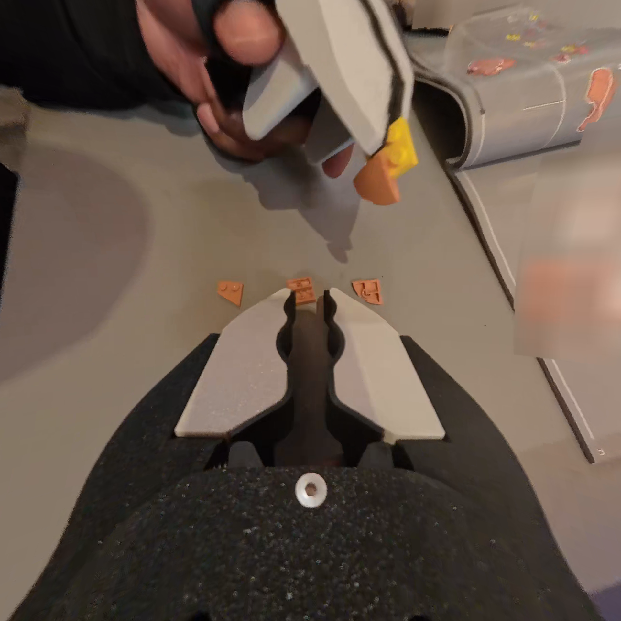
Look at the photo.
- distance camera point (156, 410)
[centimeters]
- 7 cm or so.
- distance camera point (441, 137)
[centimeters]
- 20 cm or so.
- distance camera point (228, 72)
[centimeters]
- 13 cm or so.
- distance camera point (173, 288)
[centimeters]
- 17 cm or so.
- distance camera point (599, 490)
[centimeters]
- 13 cm or so.
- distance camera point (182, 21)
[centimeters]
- 13 cm or so.
